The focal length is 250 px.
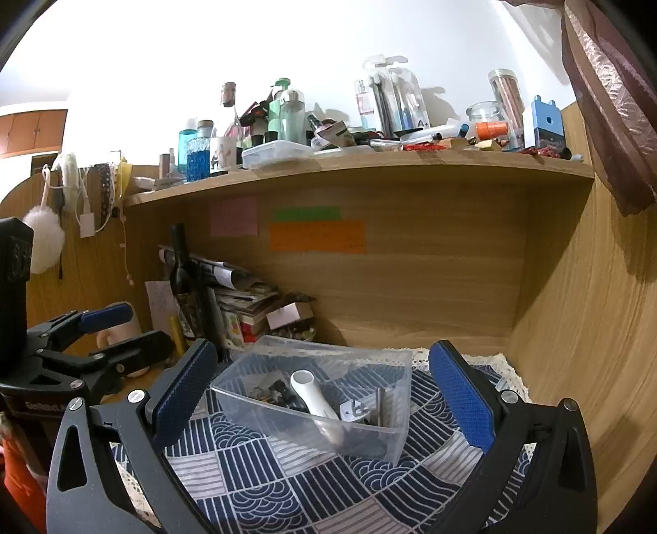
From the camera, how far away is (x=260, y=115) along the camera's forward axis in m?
0.42

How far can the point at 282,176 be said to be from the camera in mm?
266

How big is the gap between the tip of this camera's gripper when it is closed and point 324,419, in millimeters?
172

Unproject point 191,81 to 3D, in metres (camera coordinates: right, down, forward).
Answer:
(-0.397, -0.580, 0.530)

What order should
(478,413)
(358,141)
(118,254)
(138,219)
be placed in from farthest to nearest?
(138,219) → (118,254) → (358,141) → (478,413)

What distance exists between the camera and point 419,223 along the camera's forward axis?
42.6 centimetres

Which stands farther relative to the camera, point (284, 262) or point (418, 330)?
point (284, 262)

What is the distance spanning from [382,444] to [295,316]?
299 millimetres

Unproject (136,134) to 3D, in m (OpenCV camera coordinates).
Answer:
(-0.696, -0.517, 0.650)

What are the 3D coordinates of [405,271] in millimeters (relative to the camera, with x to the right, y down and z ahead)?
(156, -1, 458)

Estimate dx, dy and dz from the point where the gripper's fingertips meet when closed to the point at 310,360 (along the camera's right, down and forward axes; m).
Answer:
(-0.024, 0.128, 0.326)

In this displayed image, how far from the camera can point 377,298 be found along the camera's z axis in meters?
0.49

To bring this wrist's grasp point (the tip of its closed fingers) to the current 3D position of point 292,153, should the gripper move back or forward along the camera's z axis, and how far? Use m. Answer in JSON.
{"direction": "forward", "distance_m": 0.115}

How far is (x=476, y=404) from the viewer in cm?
6.6

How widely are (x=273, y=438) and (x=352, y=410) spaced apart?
4.56 inches

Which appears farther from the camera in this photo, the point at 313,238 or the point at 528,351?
the point at 313,238

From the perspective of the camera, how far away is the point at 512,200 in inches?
13.61

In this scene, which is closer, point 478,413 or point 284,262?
point 478,413

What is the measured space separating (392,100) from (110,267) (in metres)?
0.63

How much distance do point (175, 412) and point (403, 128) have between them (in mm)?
448

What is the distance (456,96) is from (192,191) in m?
0.49

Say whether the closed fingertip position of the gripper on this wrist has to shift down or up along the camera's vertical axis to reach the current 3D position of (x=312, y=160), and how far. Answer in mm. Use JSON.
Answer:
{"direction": "up", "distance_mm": 153}

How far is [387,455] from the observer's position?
23.4 cm

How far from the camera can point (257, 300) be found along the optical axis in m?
0.47

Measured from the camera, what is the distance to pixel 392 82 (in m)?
0.33

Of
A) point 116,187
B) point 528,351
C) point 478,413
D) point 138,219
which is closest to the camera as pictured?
point 478,413

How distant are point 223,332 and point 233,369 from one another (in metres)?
0.17
